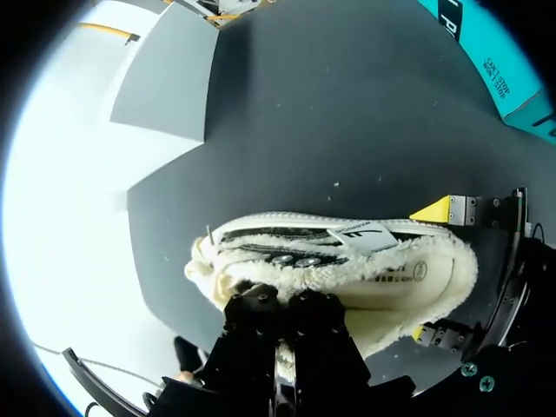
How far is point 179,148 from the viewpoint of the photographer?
0.22 metres

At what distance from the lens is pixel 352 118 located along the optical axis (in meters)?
0.14

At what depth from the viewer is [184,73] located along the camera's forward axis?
17.5 cm

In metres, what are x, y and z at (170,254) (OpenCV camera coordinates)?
(-0.200, 0.073, 0.279)

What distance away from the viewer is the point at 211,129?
0.22m

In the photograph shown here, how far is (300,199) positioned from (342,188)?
41 mm

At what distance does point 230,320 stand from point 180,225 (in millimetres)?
234

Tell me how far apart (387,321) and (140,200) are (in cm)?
48.2

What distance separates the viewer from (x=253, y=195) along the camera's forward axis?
0.19 metres

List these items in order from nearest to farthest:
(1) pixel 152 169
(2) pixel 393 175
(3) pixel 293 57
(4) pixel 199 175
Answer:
(2) pixel 393 175
(3) pixel 293 57
(4) pixel 199 175
(1) pixel 152 169

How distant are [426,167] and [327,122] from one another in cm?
10.1

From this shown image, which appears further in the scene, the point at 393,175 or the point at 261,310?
the point at 393,175

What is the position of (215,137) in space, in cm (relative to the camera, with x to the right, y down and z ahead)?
(-8.9, -9.9, 21.6)

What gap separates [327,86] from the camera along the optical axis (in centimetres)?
15.1

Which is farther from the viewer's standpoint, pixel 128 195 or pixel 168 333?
pixel 168 333

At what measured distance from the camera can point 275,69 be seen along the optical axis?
0.17 m

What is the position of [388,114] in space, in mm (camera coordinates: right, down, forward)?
(97, -91, 130)

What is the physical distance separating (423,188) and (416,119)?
0.06 metres

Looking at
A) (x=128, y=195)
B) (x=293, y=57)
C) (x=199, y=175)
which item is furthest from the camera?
(x=128, y=195)

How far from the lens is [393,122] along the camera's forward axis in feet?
0.42

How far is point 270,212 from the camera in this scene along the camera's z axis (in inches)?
7.30

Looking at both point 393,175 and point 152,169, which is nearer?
point 393,175

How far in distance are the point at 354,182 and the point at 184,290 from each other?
31.2cm
